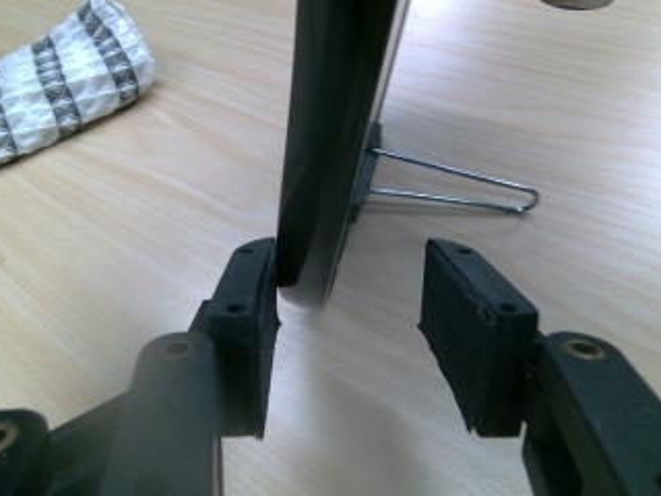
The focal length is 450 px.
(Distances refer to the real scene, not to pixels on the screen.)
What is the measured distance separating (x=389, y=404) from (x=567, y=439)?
9.1cm

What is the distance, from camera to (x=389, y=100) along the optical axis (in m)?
0.257

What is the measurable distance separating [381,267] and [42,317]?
13.8 centimetres

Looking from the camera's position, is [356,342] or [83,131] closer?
[356,342]

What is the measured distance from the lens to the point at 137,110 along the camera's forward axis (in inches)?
10.39

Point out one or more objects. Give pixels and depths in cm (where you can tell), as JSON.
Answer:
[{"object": "towel", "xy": [9, 98], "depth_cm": 23.5}, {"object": "wire stand", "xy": [453, 187]}]

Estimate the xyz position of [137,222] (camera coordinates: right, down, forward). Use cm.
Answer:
(-9.0, -1.2, 20.5)

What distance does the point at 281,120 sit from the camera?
9.87 inches

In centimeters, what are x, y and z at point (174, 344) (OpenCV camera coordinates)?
(-2.5, 1.5, 6.9)

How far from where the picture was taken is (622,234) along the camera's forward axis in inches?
7.37

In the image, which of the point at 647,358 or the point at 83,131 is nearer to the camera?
the point at 647,358

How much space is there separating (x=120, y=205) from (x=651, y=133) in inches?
10.30

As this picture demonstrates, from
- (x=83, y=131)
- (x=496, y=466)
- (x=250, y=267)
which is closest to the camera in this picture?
(x=250, y=267)

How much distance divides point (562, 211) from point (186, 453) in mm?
191

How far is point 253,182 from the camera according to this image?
8.59 inches

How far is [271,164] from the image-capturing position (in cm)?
22.7

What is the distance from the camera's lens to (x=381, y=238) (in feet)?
0.631

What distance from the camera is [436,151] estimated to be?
22.6cm
